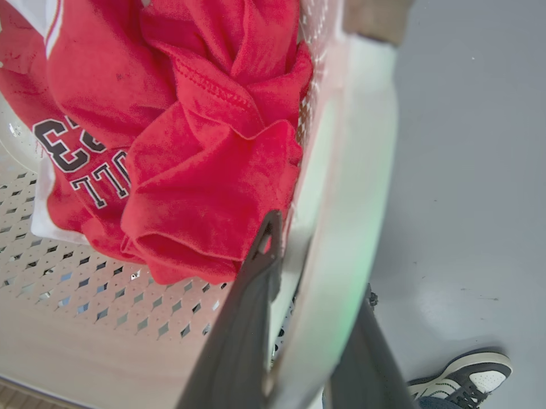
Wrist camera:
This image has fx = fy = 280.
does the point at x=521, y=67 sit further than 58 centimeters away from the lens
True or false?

False

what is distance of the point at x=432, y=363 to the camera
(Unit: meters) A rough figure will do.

0.56 meters

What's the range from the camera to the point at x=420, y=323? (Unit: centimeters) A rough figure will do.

52 centimeters

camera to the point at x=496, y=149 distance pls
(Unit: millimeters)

368 millimeters

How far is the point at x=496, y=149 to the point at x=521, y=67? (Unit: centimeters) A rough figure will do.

11 centimeters

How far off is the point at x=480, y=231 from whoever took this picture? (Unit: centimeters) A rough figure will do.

42 centimeters

